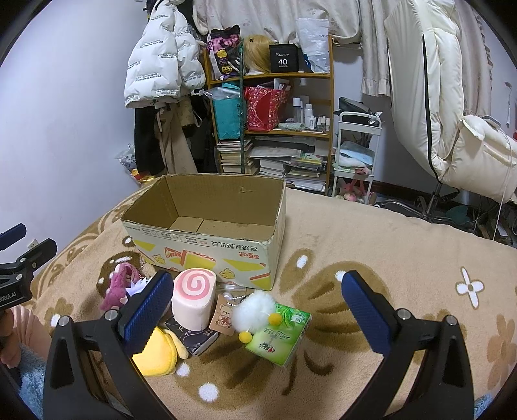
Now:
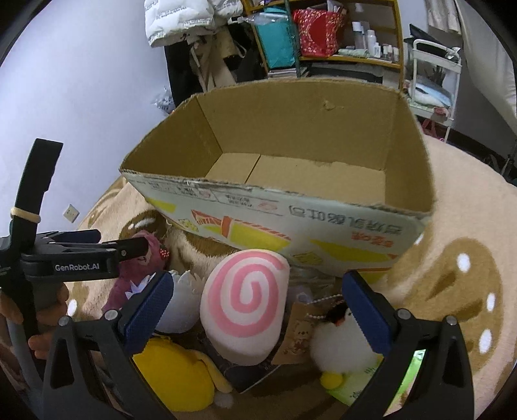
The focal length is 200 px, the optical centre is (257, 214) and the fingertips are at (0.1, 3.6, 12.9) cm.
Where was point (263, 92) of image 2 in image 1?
[206, 180]
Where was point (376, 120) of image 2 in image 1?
[271, 197]
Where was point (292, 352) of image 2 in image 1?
[221, 323]
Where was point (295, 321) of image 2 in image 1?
[220, 304]
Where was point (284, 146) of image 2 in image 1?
[217, 214]
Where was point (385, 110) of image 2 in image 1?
[276, 191]
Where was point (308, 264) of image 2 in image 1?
[228, 278]
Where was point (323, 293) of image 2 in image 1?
[238, 295]
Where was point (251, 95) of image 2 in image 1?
[199, 181]
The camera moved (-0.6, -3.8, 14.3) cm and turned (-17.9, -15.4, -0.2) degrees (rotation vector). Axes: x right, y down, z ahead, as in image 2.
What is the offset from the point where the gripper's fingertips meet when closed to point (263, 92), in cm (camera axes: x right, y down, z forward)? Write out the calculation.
Match in image 1: (206, 180)
Lens distortion: too large to triangulate
Estimated depth ≈ 18.8 cm
Right of the camera ≈ 0.6 cm
Down from the camera ≈ -13.3 cm
From the fingertips = (right, down, depth) - fingertips = (0.6, -13.3, 18.8) - (0.1, 3.6, 12.9) = (0.5, -16.9, 5.9) cm
Between the fingers? no
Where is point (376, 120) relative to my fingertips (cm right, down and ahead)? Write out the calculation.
Match in image 1: (271, 197)
Lens distortion: too large to triangulate
Estimated depth ≈ 15.7 cm
Right of the camera ≈ 11.9 cm
Down from the camera ≈ -9.4 cm
From the fingertips = (right, down, depth) - fingertips = (11.9, -9.4, 15.7) - (0.1, 3.6, 12.9) = (11.8, -13.0, 2.8) cm
Between the fingers? no
